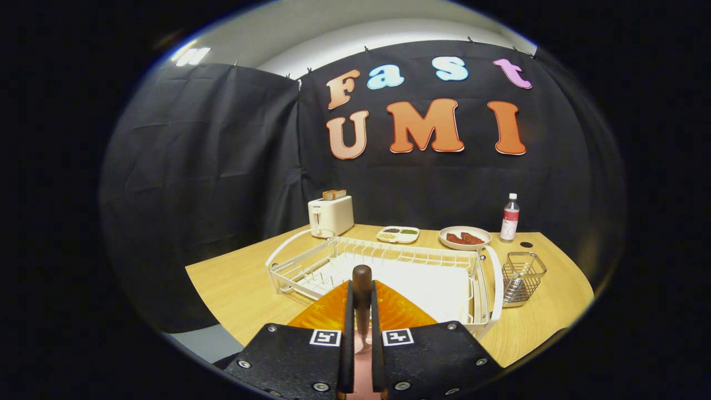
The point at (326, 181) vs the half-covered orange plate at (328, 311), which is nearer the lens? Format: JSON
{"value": "half-covered orange plate at (328, 311)"}
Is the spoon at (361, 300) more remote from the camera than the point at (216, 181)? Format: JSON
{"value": false}
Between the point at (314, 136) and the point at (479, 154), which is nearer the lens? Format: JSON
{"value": "point at (479, 154)"}
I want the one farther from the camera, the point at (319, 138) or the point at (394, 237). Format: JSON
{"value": "point at (319, 138)"}
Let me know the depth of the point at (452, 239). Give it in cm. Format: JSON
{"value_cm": 55.0}
